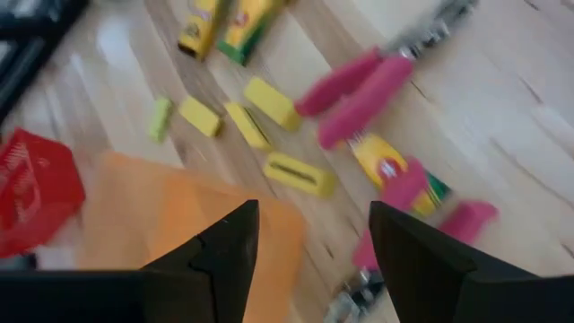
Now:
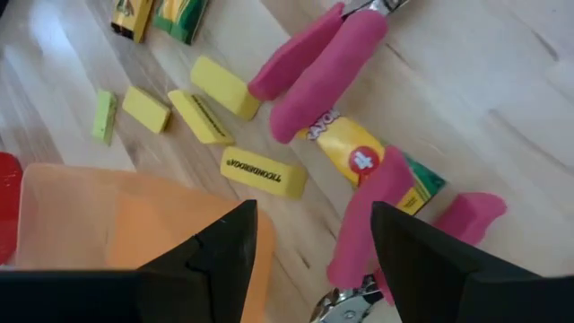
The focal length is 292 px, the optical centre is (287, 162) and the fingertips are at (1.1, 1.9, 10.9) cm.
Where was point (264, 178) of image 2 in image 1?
[301, 179]
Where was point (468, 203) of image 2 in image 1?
[468, 209]
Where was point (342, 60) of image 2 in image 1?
[376, 91]
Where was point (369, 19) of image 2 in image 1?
[399, 63]
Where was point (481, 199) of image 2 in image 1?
[478, 207]
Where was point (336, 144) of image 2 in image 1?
[368, 155]
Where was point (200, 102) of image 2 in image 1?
[250, 114]
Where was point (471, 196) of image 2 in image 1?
[471, 204]
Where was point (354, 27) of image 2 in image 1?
[388, 68]
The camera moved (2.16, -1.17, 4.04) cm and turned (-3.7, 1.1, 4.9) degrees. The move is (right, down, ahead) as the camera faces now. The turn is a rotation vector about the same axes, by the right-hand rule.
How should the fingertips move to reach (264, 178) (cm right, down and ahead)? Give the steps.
In image 1: (301, 179)
Lens distortion: small
Corrected for the turn = (301, 179) rotated by (3.7, -1.1, -4.9) degrees = (296, 159)
Shift in x = 296 - 264 = 32 px
Pixels from centre = 296 - 287 = 9 px
Depth = (focal length * move right - pixels from centre * move ahead) / shift = (292 * 2.16 - 9 * 4.04) / 32 = (630.72 - 36.36) / 32 = 594.36 / 32 = 18.6 cm
Right of the camera = (x - centre x) * depth / focal length = (264 - 287) * 18.6 / 292 = -1.5 cm
Down from the camera = (y - centre y) * depth / focal length = (178 - 162) * 18.6 / 292 = 1.0 cm
From the fingertips = (right, down, depth) - fingertips = (-1.5, 1.0, 18.6) - (1.1, 1.9, 10.9) = (-2.6, -0.9, 7.7) cm
Between the fingers? no
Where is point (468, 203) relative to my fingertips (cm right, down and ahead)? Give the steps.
In image 1: (468, 209)
Lens distortion: small
Corrected for the turn = (468, 209) rotated by (3.7, -1.1, -4.9) degrees = (462, 174)
Shift in y = 174 - 203 = -29 px
Pixels from centre = 174 - 162 = 12 px
Depth = (focal length * move down - pixels from centre * move ahead) / shift = (292 * (-1.17) - 12 * 4.04) / (-29) = (-341.64 - 48.48) / (-29) = -390.12 / (-29) = 13.5 cm
Right of the camera = (x - centre x) * depth / focal length = (468 - 287) * 13.5 / 292 = 8.4 cm
Down from the camera = (y - centre y) * depth / focal length = (203 - 162) * 13.5 / 292 = 1.9 cm
From the fingertips = (right, down, depth) - fingertips = (8.4, 1.9, 13.5) - (1.1, 1.9, 10.9) = (7.3, 0.0, 2.6) cm
Between the fingers? no
